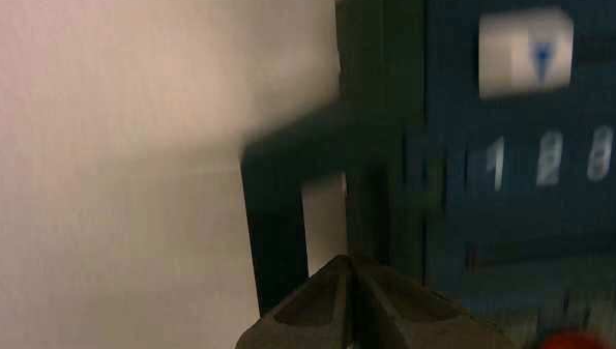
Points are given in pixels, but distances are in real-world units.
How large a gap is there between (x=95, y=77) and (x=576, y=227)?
0.514 ft

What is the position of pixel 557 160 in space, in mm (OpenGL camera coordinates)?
(71, 4, -125)

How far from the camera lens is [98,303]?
0.17 metres

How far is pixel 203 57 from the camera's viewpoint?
14.7cm

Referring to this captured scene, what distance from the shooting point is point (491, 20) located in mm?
111

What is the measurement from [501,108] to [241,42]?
81 millimetres

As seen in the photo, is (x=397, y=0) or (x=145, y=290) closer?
(x=397, y=0)

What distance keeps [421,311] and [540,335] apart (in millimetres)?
77

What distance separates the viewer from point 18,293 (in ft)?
0.54

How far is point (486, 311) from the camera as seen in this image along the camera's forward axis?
13.8 cm

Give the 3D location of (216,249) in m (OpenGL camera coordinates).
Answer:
(-0.033, -0.027, -0.164)

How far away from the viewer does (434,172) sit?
0.12 meters

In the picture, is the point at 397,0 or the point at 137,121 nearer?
the point at 397,0

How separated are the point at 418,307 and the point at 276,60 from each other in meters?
0.09

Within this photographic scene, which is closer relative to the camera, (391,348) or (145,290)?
(391,348)

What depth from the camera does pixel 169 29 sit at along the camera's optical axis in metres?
0.14

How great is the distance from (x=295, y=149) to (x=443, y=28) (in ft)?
0.16

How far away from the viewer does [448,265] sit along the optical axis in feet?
0.43

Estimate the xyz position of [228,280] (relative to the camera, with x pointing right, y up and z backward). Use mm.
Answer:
(-30, -40, -167)

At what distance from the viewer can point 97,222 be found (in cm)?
15.9

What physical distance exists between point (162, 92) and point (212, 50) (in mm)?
22
